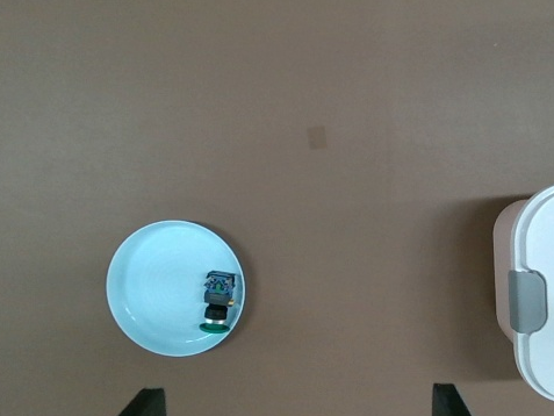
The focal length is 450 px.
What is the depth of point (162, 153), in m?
0.600
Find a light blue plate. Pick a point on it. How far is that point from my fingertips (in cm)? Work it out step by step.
Where the fingertips would meet: at (301, 393), depth ≈ 16.4 cm
Light blue plate: at (159, 267), depth ≈ 61.0 cm
Ahead = object depth - fingertip depth = 61.0 - 16.4 = 44.6 cm
Right of the fingertips ≈ -22.1 cm
Down from the fingertips ≈ -0.2 cm
Straight-line distance = √(ahead² + right² + down²) = √(44.6² + (-22.1)² + (-0.2)²) = 49.8 cm
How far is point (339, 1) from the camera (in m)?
0.583
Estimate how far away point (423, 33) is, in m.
0.587
